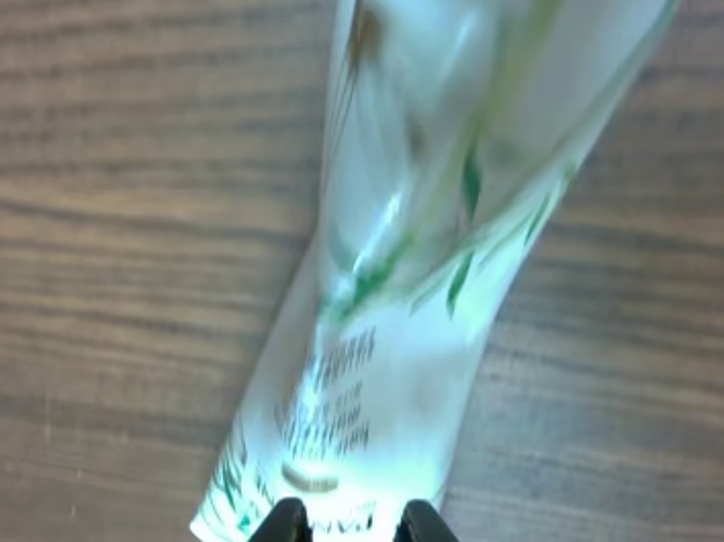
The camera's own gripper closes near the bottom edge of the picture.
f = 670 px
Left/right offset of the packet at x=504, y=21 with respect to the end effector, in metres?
Right 0.027 m.
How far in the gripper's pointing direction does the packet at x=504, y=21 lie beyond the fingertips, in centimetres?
5.4 cm.
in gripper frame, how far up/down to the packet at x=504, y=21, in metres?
Up 0.066 m.
